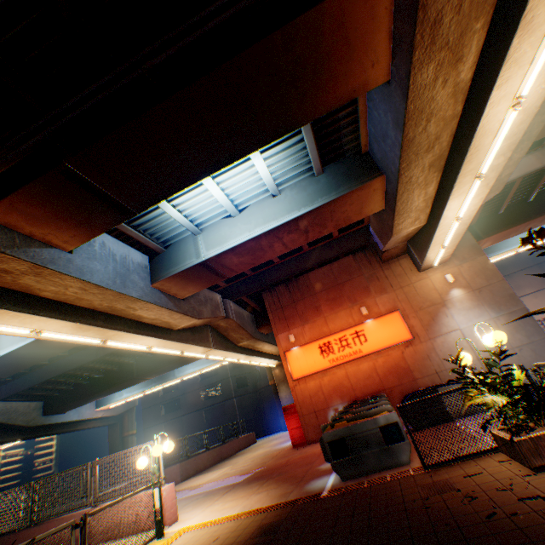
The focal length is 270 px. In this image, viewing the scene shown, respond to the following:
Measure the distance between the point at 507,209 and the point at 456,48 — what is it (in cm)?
1736

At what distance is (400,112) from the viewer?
6.35 m

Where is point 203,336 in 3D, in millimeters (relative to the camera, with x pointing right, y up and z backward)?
(-4049, -3751, -15898)

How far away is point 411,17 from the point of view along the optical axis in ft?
15.2

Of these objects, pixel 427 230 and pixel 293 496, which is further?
pixel 427 230

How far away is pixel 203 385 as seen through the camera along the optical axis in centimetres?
4322

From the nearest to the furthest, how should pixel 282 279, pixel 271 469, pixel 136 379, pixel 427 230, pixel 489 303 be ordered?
pixel 271 469
pixel 427 230
pixel 489 303
pixel 282 279
pixel 136 379

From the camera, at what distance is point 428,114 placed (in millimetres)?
6414

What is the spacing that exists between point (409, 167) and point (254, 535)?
31.1 ft

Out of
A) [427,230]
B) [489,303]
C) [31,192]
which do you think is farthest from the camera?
[489,303]

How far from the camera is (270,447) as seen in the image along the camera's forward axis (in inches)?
695

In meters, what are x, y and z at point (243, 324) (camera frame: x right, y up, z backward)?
(-2.00, -3.56, -18.52)

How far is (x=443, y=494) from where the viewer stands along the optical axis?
14.1 ft

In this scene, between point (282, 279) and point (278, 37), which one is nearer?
point (278, 37)

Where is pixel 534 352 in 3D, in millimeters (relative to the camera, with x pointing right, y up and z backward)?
(11771, -3579, -12250)

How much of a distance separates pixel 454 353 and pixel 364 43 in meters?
13.5

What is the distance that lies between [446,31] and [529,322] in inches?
531

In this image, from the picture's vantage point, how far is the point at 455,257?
1469 centimetres

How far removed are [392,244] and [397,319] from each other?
13.0 ft

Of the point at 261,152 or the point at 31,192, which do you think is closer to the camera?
the point at 31,192

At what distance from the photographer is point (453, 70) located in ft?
18.4

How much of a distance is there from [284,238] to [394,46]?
21.6ft

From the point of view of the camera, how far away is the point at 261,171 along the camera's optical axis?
916cm
